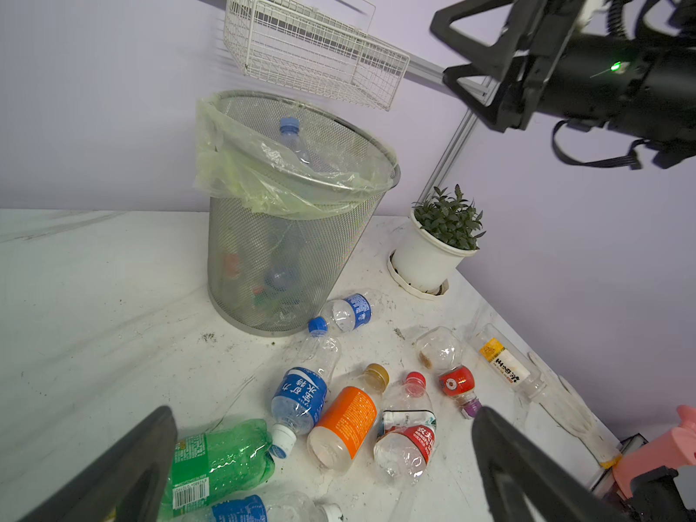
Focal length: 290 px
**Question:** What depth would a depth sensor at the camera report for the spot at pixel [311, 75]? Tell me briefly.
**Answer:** Maybe 22.9 inches.

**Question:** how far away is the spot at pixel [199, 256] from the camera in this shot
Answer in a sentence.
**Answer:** It's about 21.3 inches away.

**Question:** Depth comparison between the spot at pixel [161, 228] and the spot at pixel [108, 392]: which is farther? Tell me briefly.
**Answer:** Probably the spot at pixel [161, 228].

